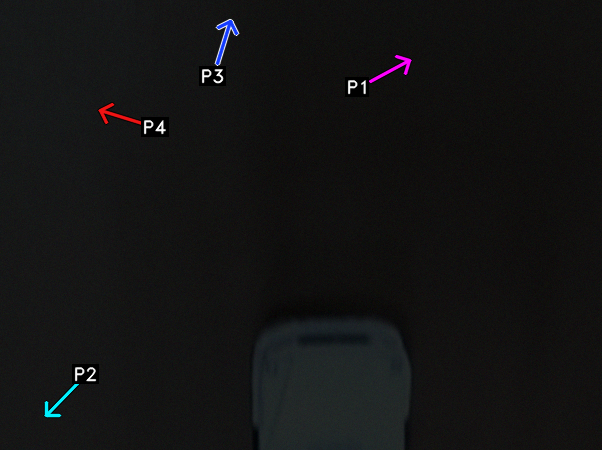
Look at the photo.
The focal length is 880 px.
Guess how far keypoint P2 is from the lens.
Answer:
Approximately 29.6cm.
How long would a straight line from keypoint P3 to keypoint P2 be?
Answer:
Somewhere around 14.2cm.
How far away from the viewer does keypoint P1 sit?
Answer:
Maybe 27.8cm.
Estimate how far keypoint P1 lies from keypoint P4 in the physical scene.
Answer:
About 9.6cm, straight-line.
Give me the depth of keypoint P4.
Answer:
Close to 27.4cm.
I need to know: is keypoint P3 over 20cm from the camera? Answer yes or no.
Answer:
yes
